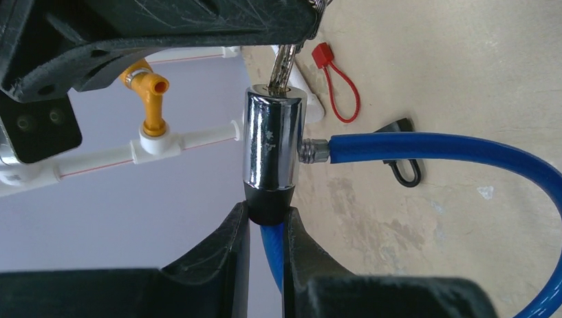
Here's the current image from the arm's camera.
Which of these is closer to the viewer: the point at (64, 18) or the point at (536, 128)?
the point at (64, 18)
Which has the larger distance to the camera, the point at (8, 137) or the point at (198, 225)?
the point at (198, 225)
Which of the point at (123, 140) and the point at (431, 219) is the camera farther from?
the point at (123, 140)
From where this photo was taken, how far away is the point at (247, 78)? I need it in centimeters. Roughly is fine. Don't use digits.
eighty-five centimetres
how far between the point at (123, 140) and the point at (247, 78)
I need it in centimeters. Roughly is fine. Don't use digits.
thirty-seven centimetres
